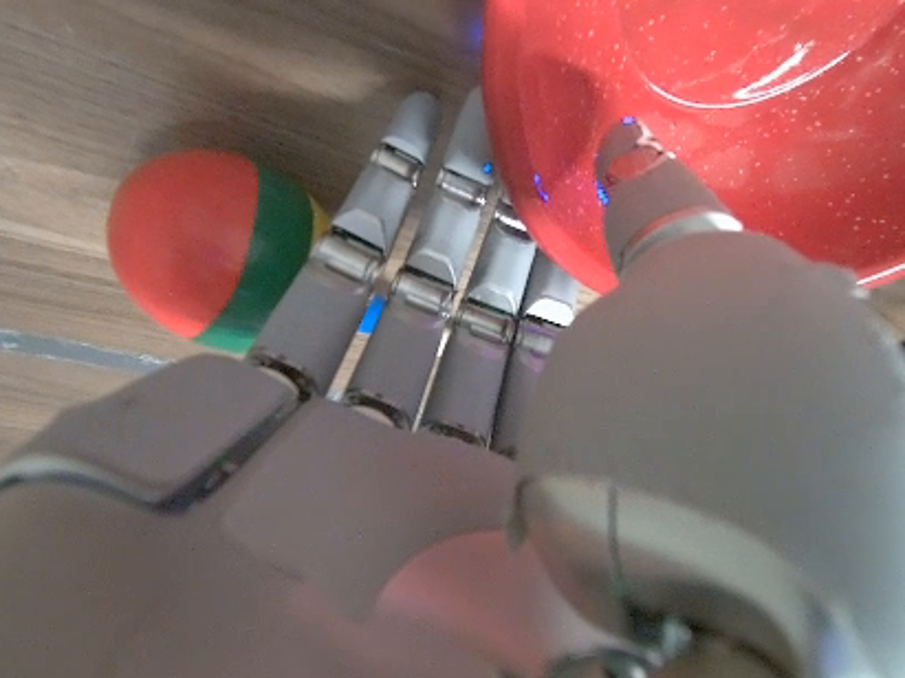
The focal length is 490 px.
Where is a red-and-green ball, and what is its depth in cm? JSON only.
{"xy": [210, 241], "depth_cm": 13.1}
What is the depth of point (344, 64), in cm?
14.4
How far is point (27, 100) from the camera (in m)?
0.146
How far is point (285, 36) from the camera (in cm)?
13.7
